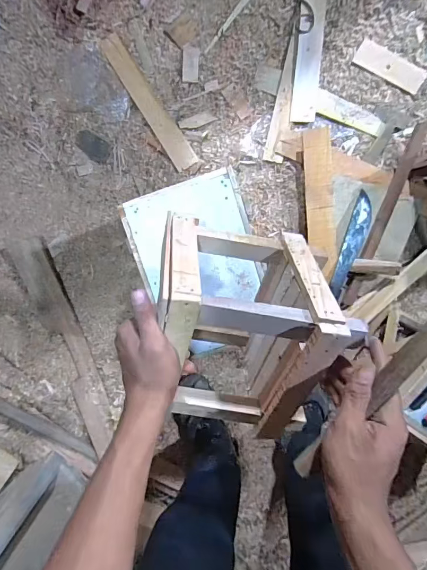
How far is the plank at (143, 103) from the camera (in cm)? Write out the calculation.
Opposite edges: (104, 38), (191, 169)
Physical span ≈ 36.3 cm
Apparent span = √((191 - 104)² + (169 - 38)²) = 157 px
Focal length ≈ 360 px
Depth = focal length · physical span / apparent span = 360 · 36.3 / 157 = 83.2 cm
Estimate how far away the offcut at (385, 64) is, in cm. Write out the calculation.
Opposite edges: (357, 49), (422, 85)
Physical span ≈ 16.8 cm
Apparent span = √((422 - 357)² + (85 - 49)²) = 74 px
Depth = focal length · physical span / apparent span = 360 · 16.8 / 74 = 81.7 cm
